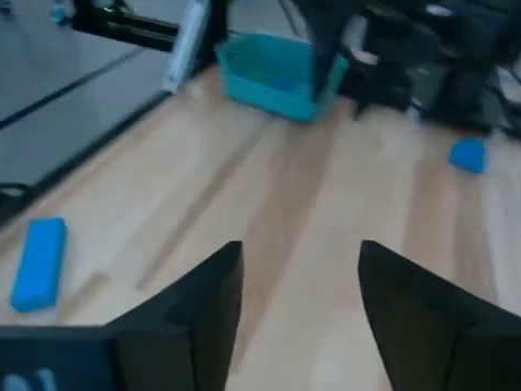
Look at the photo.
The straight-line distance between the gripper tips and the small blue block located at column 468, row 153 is 36.5 centimetres.
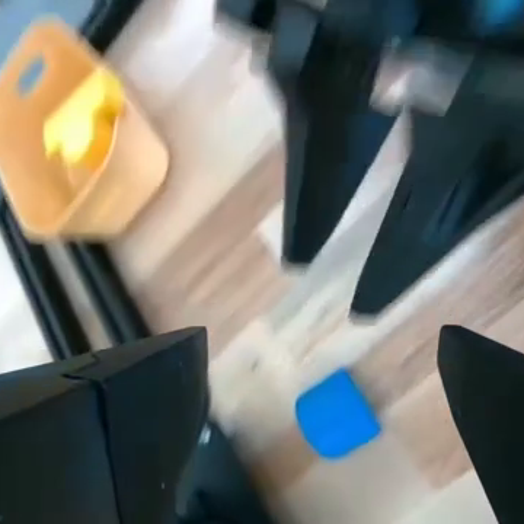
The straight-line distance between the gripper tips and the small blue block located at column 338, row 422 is 14.7 centimetres.
